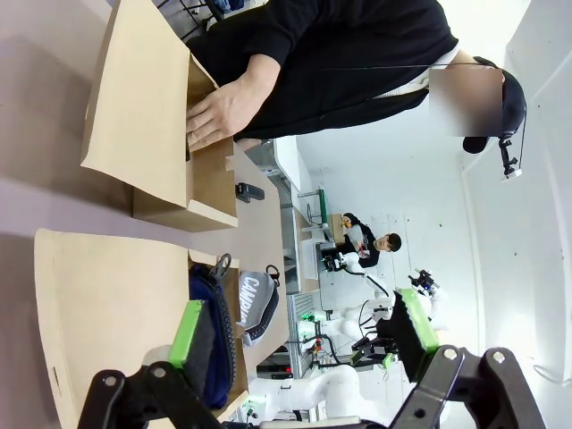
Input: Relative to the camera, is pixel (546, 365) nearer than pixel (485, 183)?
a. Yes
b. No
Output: a
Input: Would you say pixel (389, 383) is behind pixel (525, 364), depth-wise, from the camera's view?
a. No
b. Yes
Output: b
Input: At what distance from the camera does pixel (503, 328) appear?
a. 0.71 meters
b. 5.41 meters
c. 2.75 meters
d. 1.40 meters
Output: c
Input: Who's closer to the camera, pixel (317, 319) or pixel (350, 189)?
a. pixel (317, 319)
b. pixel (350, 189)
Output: a
